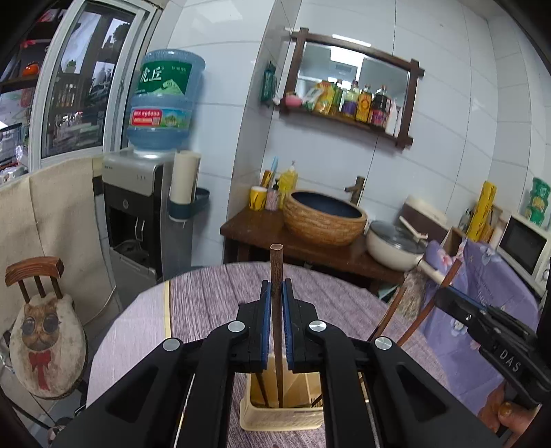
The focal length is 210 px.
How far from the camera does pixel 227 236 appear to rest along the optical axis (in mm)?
825

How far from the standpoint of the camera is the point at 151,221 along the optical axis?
628mm

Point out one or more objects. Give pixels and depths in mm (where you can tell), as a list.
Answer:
- white lidded pot (396, 246): 702 mm
- pale yellow plastic utensil basket (276, 419)
- dark wooden counter (262, 238): 806 mm
- woven-look basin (324, 217): 751 mm

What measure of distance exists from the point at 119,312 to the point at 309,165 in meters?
1.320

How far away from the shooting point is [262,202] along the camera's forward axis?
106.2 cm

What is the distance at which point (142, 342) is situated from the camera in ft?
0.968

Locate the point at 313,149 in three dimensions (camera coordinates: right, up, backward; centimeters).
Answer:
(20.1, 43.8, -106.2)

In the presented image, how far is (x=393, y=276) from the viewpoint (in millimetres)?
741

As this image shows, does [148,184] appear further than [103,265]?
No

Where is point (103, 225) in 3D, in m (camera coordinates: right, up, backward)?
(-0.742, 0.024, -0.681)

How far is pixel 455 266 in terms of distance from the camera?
12.3cm

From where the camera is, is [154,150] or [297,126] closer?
[154,150]

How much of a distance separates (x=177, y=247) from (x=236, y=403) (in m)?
0.711

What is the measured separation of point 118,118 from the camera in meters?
0.605

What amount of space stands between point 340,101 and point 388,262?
79.0cm

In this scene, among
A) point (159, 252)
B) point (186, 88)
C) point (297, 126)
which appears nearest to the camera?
point (186, 88)

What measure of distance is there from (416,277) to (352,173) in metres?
0.632

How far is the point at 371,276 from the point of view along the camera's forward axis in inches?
29.74
